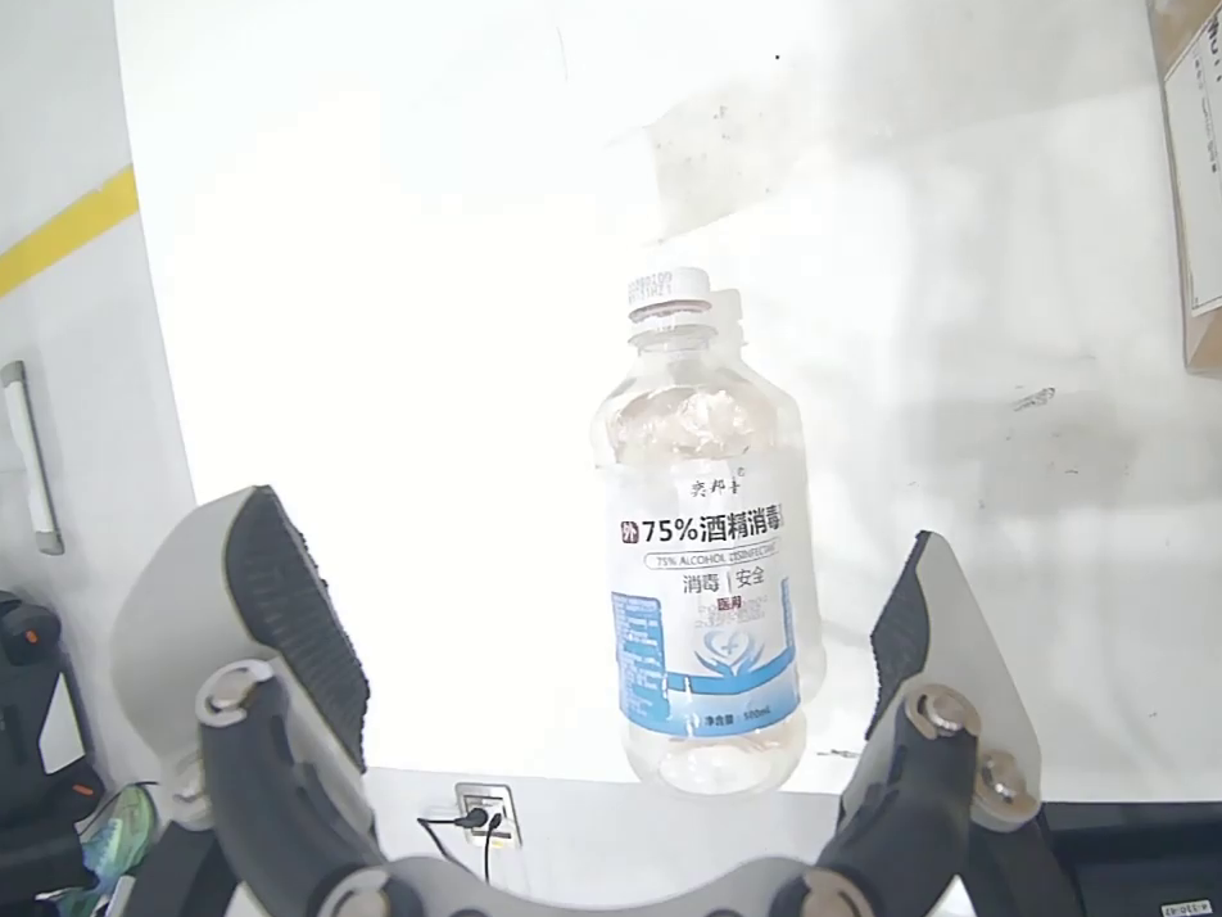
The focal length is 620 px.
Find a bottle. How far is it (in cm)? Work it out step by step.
Pixel: (697, 452)
Opposite edges: (681, 267), (729, 793)
Apparent size = √((729 - 681)² + (793 - 267)²) = 528 px
True size ≈ 17.4 cm
Distance from the camera = focal length × true size / apparent size = 620 × 17.4 / 528 = 20.4 cm
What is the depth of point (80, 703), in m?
1.459
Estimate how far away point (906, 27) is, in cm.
20.0
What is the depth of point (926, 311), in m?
0.212
